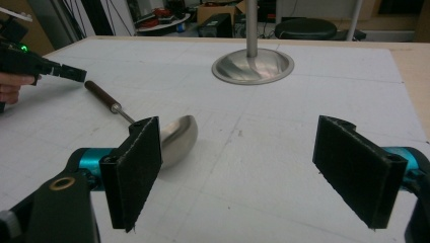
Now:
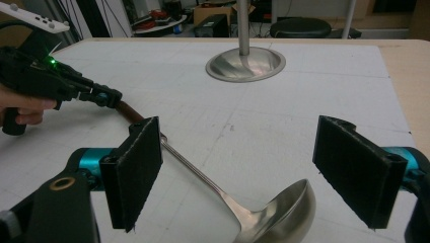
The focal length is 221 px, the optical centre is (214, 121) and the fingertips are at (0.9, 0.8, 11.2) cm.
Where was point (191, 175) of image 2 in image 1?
[198, 183]
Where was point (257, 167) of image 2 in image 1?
[267, 176]
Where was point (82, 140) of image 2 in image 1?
[85, 142]
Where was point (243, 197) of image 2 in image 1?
[254, 209]
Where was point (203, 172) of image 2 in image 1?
[211, 180]
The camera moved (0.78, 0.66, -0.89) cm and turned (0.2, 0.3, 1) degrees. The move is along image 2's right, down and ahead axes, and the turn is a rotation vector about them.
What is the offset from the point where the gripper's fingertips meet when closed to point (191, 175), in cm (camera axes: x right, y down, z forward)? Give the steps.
In image 1: (198, 183)
Lens distortion: small
Without the rotation = (198, 183) rotated by (-0.2, -0.3, -1) degrees = (198, 184)
Disparity in y = 184 - 175 = 9 px, too small to triangulate
Estimated depth ~ 22.2 cm
Right of the camera = (x - centre x) * depth / focal length = (191 - 214) * 22.2 / 221 = -2.3 cm
Down from the camera = (y - centre y) * depth / focal length = (175 - 121) * 22.2 / 221 = 5.4 cm
Offset = (right, down, depth) - fingertips = (-2.3, 5.4, 22.2) - (0.9, 0.8, 11.2) = (-3.2, 4.6, 11.0) cm
Between the fingers? no
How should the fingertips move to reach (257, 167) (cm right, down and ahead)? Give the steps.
In image 1: (267, 176)
Lens distortion: small
Without the rotation = (267, 176) rotated by (-0.2, -0.3, -1) degrees = (267, 176)
Disparity in x = 267 - 257 = 10 px
Pixels from centre = 267 - 214 = 53 px
Depth = (focal length * move right - pixels from centre * move ahead) / disparity = (221 * 0.78 - 53 * (-0.89)) / 10 = (172.38 - (-47.17)) / 10 = 219.55 / 10 = 22.0 cm
Right of the camera = (x - centre x) * depth / focal length = (257 - 214) * 22.0 / 221 = 4.3 cm
Down from the camera = (y - centre y) * depth / focal length = (167 - 121) * 22.0 / 221 = 4.6 cm
Offset = (right, down, depth) - fingertips = (4.3, 4.6, 22.0) - (0.9, 0.8, 11.2) = (3.4, 3.8, 10.8) cm
Between the fingers? no
